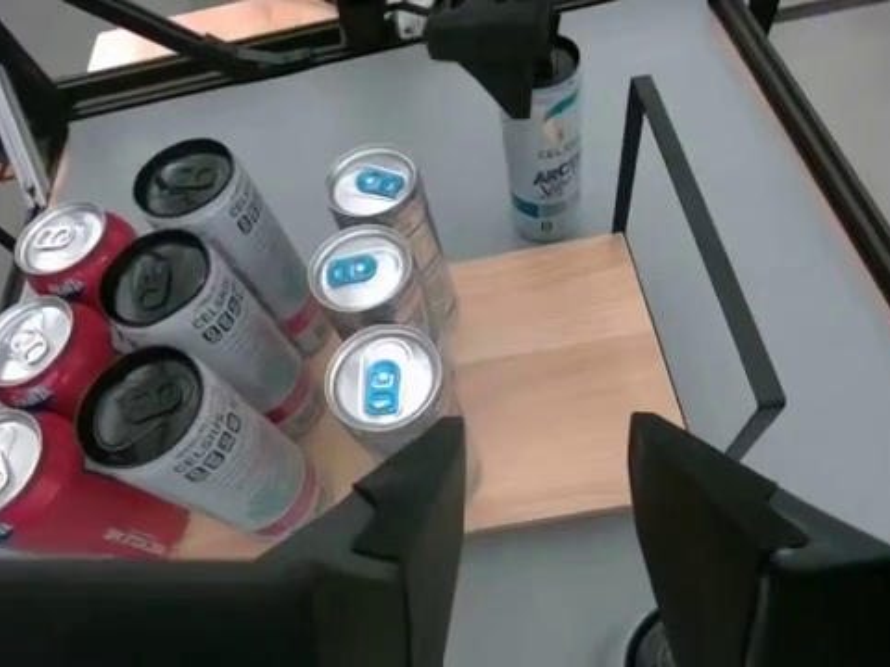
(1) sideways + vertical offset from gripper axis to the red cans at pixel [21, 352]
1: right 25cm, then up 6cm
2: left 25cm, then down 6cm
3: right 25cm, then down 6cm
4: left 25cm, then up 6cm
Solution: 2
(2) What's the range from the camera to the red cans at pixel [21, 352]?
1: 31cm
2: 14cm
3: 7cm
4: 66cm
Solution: 1
